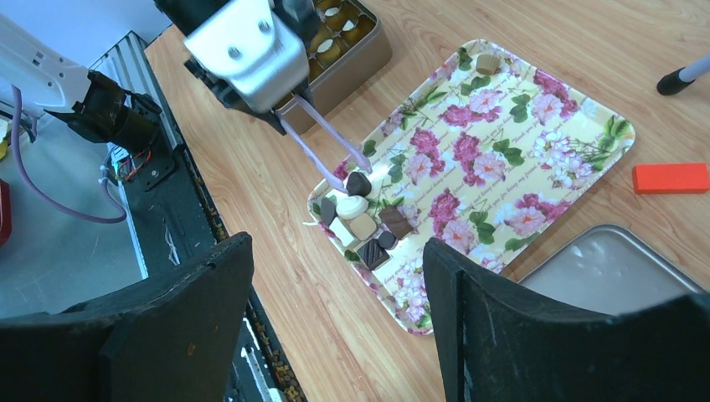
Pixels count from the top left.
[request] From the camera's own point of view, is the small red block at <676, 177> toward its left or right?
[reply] right
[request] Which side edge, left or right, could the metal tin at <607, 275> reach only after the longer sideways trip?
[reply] left
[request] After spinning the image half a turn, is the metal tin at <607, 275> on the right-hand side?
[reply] no
